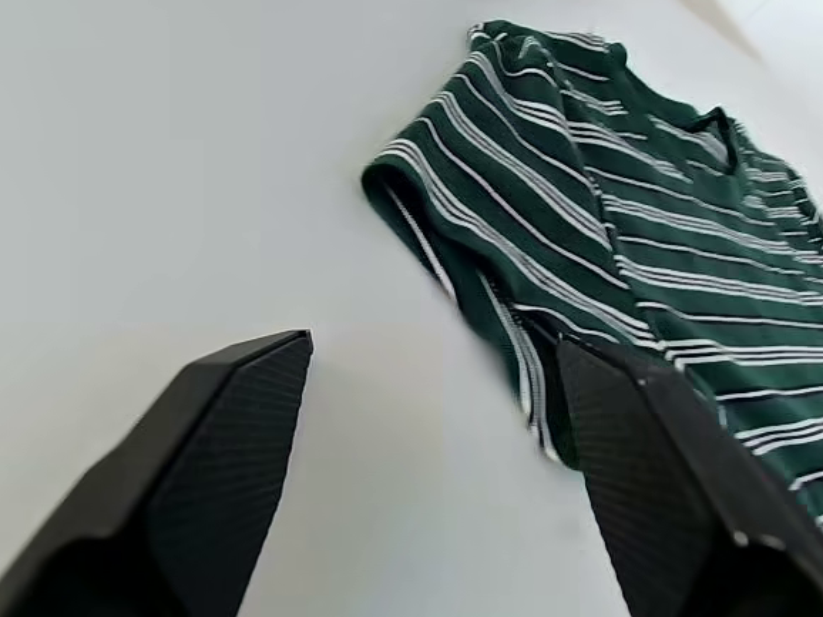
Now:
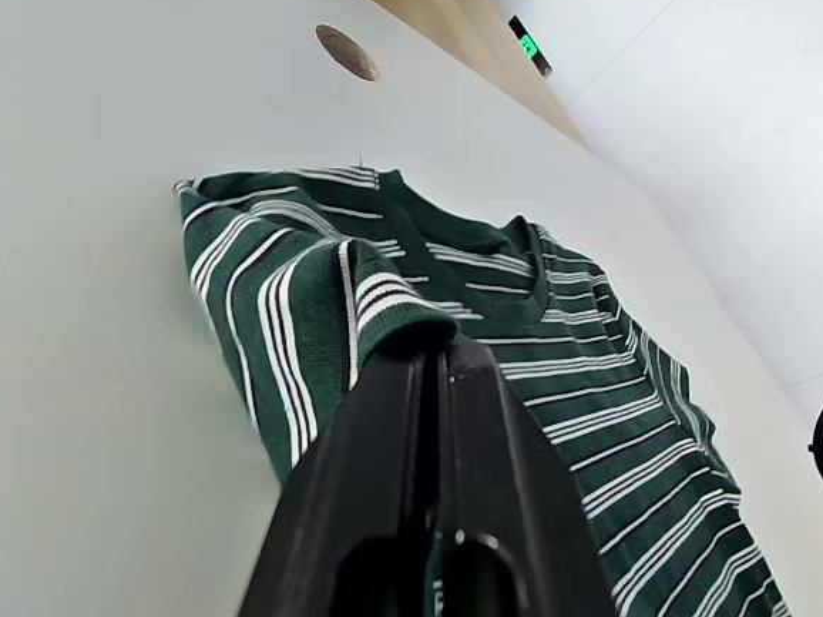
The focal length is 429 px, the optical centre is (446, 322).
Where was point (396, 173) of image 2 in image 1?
[619, 45]
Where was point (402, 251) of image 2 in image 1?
[625, 110]
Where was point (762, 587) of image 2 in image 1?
out of view
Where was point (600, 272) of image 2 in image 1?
[795, 177]
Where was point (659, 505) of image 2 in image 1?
out of view
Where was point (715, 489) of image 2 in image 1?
out of view
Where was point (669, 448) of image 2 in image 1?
out of view
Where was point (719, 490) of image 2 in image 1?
out of view
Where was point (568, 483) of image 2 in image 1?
on the gripper
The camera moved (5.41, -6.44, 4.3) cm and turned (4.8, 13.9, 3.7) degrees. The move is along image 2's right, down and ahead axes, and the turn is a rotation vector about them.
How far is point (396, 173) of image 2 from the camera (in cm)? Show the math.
Same point in image 1: (619, 45)
Lens distortion: small
With the camera's turn undone = (619, 45) rotated by (-4.8, -13.9, -3.7) degrees = (487, 101)
Shift in x = 487 - 396 = 91 px
Pixels from centre = 487 - 446 = 41 px
Depth = (focal length * move right - pixels from centre * move ahead) / shift = (429 * 5.41 - 41 * 4.3) / 91 = (2320.89 - 176.3) / 91 = 2144.59 / 91 = 23.6 cm
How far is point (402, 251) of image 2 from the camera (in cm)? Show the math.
Same point in image 1: (625, 110)
Lens distortion: small
With the camera's turn undone = (625, 110) rotated by (-4.8, -13.9, -3.7) degrees = (497, 158)
Shift in x = 497 - 402 = 95 px
Pixels from centre = 497 - 446 = 51 px
Depth = (focal length * move right - pixels from centre * move ahead) / shift = (429 * 5.41 - 51 * 4.3) / 95 = (2320.89 - 219.3) / 95 = 2101.59 / 95 = 22.1 cm
